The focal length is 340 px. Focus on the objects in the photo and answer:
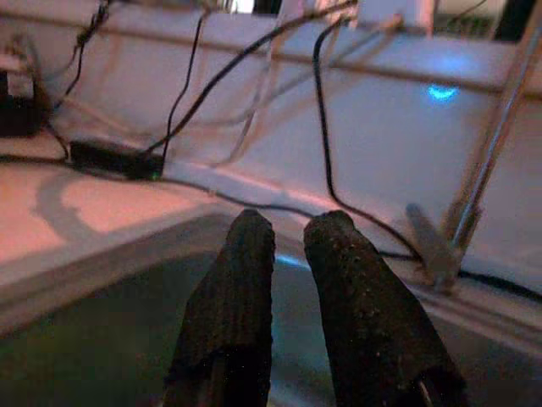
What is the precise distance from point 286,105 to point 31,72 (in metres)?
0.47

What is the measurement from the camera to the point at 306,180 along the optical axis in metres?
0.43

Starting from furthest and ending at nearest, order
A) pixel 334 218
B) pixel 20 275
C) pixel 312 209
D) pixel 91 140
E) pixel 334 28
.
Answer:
pixel 91 140
pixel 312 209
pixel 334 28
pixel 20 275
pixel 334 218

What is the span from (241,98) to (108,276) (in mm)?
271

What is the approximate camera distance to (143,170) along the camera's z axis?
1.591 feet

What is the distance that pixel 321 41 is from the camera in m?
0.32

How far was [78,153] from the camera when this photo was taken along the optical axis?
0.51m

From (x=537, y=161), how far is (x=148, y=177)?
46.3 cm

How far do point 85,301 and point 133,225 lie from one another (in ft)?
0.39

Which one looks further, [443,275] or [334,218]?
[443,275]

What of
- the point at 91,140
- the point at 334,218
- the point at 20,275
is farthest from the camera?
the point at 91,140

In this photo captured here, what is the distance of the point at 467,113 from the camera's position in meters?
0.33

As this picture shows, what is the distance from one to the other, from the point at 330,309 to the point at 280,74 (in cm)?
38.0

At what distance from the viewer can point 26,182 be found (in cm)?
39.9

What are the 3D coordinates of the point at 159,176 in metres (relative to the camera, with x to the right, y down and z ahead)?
(-0.165, -0.035, 0.502)

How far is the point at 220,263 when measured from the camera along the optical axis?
76 mm

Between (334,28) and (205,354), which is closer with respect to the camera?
(205,354)

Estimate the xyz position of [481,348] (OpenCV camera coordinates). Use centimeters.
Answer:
(18.3, 12.8, 29.2)

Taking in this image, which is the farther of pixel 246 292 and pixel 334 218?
pixel 334 218

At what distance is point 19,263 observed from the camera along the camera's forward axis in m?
0.25

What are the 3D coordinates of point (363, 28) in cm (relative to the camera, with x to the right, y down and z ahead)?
(9.4, -17.5, 34.3)

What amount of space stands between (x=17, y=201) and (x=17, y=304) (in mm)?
184

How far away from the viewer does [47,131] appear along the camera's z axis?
0.60 m
